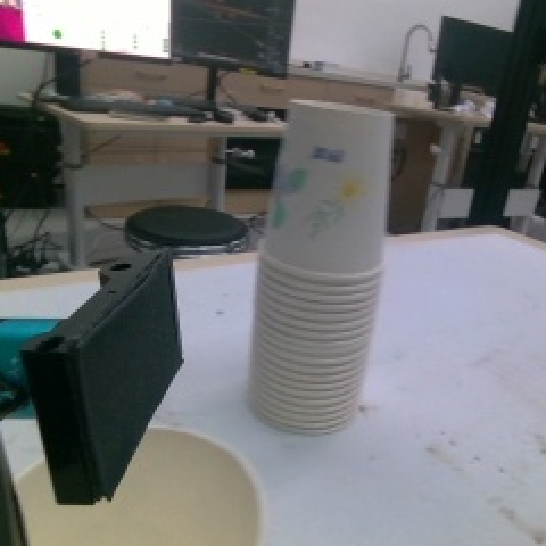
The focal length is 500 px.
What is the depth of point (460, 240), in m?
0.702
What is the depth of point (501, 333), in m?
0.443
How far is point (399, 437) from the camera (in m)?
0.295
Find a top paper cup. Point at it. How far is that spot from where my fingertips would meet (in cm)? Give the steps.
Where the fingertips would meet: pixel (365, 304), depth ≈ 11.4 cm
Top paper cup: pixel (331, 183), depth ≈ 23.5 cm
Ahead = object depth − fingertip depth = 23.5 − 11.4 = 12.1 cm
Right of the fingertips ≈ -0.6 cm
Down from the fingertips ≈ -5.0 cm
Total distance = √(ahead² + right² + down²) = √(12.1² + (-0.6)² + (-5.0)²) = 13.1 cm
